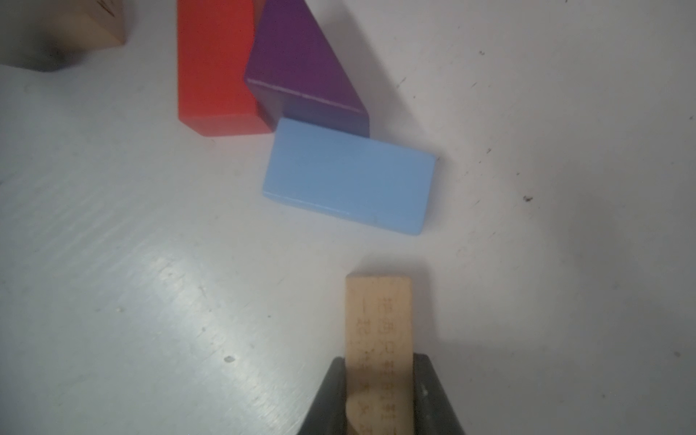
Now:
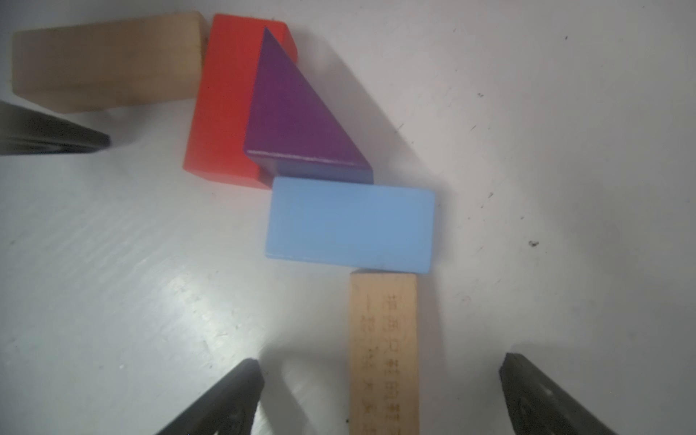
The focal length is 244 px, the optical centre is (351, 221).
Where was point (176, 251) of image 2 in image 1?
[172, 198]
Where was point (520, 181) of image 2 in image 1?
[516, 141]
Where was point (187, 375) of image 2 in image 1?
[184, 320]
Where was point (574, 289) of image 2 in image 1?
[562, 246]
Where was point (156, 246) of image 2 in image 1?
[151, 192]
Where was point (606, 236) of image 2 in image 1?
[595, 197]
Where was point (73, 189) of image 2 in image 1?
[63, 131]
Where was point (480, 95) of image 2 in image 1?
[481, 54]
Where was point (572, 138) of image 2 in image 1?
[569, 101]
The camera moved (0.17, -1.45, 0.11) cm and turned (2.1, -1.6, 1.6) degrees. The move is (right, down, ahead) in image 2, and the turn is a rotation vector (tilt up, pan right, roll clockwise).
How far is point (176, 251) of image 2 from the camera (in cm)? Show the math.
Match in image 1: (172, 198)
Lens distortion: small
Corrected for the turn = (172, 198) rotated by (-2.1, 1.6, -1.6) degrees = (182, 212)
Shift in y = 212 - 251 = -39 px
Pixels from centre = 212 - 221 = -9 px
Depth = (focal length · move down - pixels from centre · move ahead) / shift = (244 · (-1.45) - (-9) · 0.11) / (-39) = (-353.8 - (-0.99)) / (-39) = -352.81 / (-39) = 9.0 cm
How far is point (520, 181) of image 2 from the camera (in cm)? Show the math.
Match in image 1: (516, 141)
Lens distortion: small
Corrected for the turn = (516, 141) rotated by (-2.1, 1.6, -1.6) degrees = (522, 145)
Shift in y = 145 - 181 = -36 px
Pixels from centre = 145 - 221 = -76 px
Depth = (focal length · move down - pixels from centre · move ahead) / shift = (244 · (-1.45) - (-76) · 0.11) / (-36) = (-353.8 - (-8.36)) / (-36) = -345.44 / (-36) = 9.6 cm
